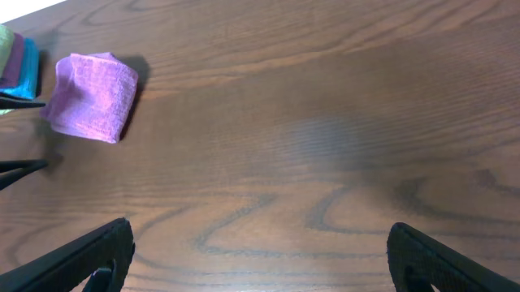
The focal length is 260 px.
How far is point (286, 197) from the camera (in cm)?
30.3
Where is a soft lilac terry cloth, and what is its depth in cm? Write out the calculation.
Position in the image: (85, 110)
Edges: (77, 136), (104, 53)
Span in the image = sqrt((104 - 77)^2 + (136 - 53)^2) = 87 px
Actual span ≈ 13.8 cm
Depth = focal length * actual span / span in the image = 260 * 13.8 / 87 = 41.2 cm
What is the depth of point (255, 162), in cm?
33.0
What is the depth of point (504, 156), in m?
0.26
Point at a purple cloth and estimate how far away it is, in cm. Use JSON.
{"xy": [13, 76], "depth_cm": 48.6}
